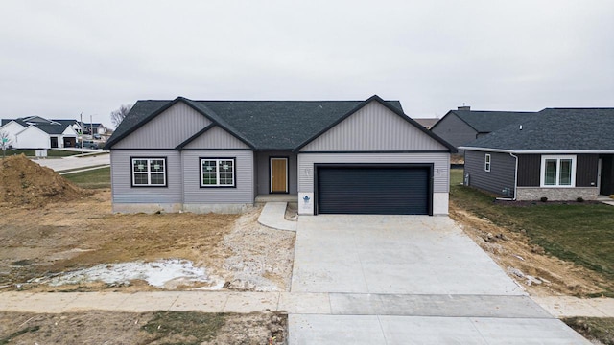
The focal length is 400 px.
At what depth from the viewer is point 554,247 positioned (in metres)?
12.9

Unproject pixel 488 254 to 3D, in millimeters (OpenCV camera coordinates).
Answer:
(5332, 2406, 11773)

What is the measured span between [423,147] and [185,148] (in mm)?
10207

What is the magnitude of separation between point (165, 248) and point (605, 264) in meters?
12.8

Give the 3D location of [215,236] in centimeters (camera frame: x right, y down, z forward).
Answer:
(-321, 223, 1405)

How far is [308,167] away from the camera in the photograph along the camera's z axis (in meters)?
16.7

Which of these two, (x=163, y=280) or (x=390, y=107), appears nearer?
(x=163, y=280)

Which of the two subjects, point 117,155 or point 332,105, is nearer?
point 117,155

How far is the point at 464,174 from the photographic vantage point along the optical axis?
27.7m

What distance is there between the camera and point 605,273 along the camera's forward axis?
34.3 ft

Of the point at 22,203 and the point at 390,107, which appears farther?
the point at 22,203

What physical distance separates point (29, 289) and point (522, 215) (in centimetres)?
1804

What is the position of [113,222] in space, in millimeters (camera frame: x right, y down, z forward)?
(-7862, 2048, 16328)

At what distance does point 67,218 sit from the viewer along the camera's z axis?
1728 cm

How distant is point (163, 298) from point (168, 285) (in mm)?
842

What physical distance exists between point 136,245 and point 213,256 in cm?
304

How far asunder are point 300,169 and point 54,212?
11.8 m

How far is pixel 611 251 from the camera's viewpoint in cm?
1234

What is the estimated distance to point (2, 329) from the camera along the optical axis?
731 centimetres

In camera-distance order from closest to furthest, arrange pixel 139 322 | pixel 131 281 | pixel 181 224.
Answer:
pixel 139 322, pixel 131 281, pixel 181 224

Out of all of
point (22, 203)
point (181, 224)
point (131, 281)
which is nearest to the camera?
point (131, 281)

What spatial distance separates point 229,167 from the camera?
1797cm

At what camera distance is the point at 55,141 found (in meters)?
74.5
